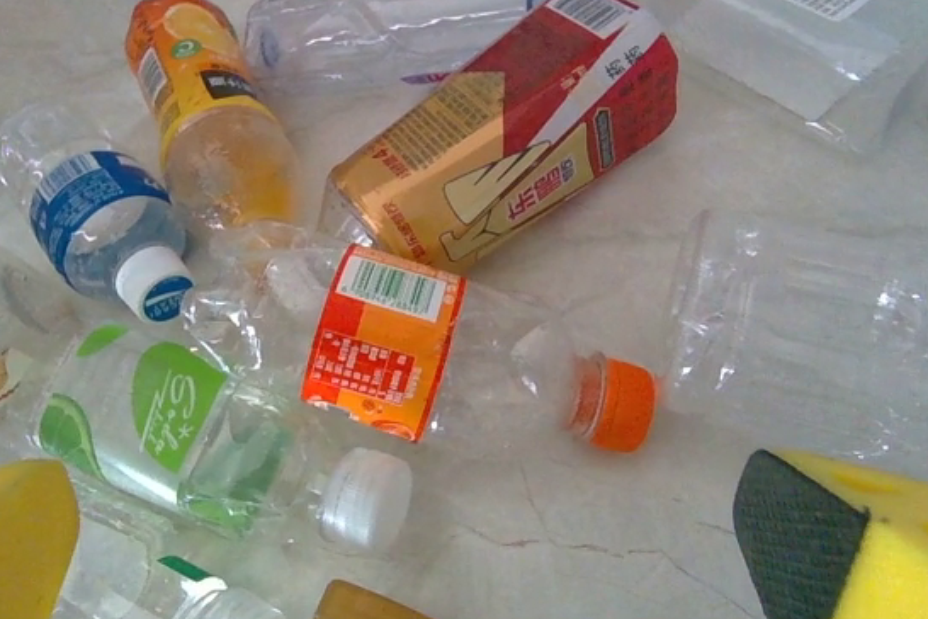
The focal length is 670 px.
please estimate depth for the orange label
[cm]
Answer: 20.7
How far must you still advance to be level with the green-labelled bottle, in cm?
Answer: 11.1
How far left or right of the fingertips is the orange label, in cm? Use signs: + is right.
Answer: -0.4
